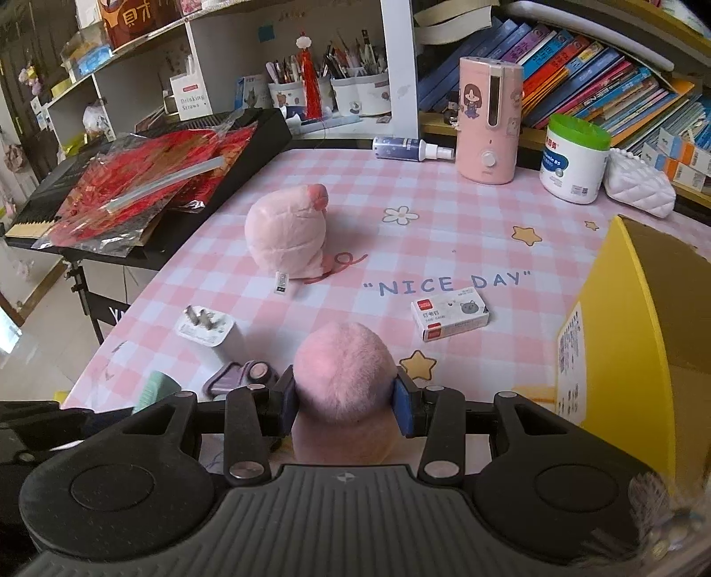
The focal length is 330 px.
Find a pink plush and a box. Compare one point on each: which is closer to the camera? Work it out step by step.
Pink plush: pixel (344, 367), depth ~ 11.6 cm
Box: pixel (460, 311), depth ~ 24.5 cm
Compare the depths: 11.6 < 24.5
Closer to the camera: pink plush
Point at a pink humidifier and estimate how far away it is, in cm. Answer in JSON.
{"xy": [489, 84], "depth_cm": 30.4}
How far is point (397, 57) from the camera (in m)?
0.386
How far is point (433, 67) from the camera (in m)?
0.451
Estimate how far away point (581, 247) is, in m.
0.303
